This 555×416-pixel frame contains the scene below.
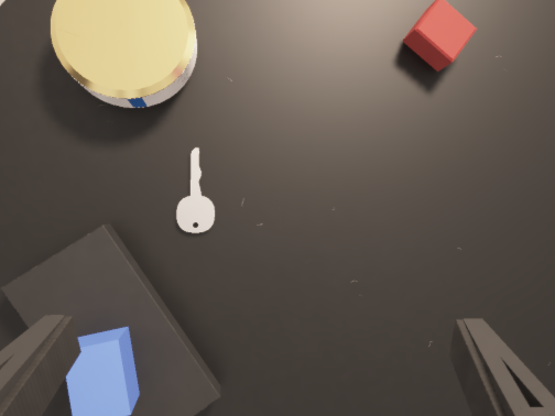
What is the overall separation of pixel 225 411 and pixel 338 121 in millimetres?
219

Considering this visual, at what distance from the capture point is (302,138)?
1.084ft

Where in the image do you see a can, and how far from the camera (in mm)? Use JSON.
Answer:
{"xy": [124, 35], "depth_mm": 281}

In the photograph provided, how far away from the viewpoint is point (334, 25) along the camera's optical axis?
334 mm

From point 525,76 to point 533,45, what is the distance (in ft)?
0.089

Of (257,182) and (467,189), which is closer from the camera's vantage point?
(257,182)

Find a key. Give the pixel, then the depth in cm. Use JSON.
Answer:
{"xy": [195, 203], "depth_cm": 31.7}

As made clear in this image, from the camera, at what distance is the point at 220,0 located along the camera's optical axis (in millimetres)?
323

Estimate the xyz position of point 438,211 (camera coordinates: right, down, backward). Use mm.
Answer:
(124, 3, -344)

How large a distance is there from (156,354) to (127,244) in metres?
0.074

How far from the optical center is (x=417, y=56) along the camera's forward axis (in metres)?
0.343

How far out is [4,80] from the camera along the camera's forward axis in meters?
0.305

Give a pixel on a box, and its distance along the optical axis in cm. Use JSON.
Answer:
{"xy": [118, 302], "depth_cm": 29.3}

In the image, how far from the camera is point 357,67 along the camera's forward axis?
33.6 cm

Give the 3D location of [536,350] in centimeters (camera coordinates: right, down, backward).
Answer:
(20.5, 11.3, -35.4)

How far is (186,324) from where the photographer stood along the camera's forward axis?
0.319 metres

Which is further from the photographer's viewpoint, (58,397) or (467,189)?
(467,189)

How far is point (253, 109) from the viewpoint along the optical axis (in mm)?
326

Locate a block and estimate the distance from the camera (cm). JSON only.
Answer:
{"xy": [102, 379], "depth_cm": 26.4}

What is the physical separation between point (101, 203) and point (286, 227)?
0.414ft
